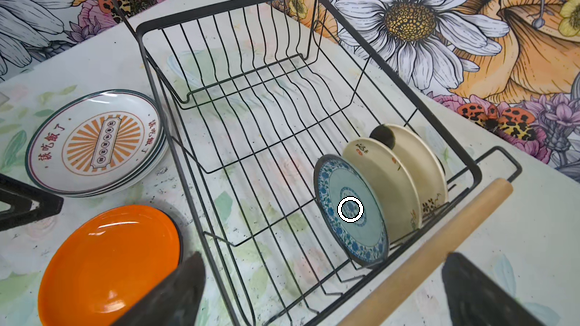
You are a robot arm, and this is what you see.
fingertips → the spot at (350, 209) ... 10 inches
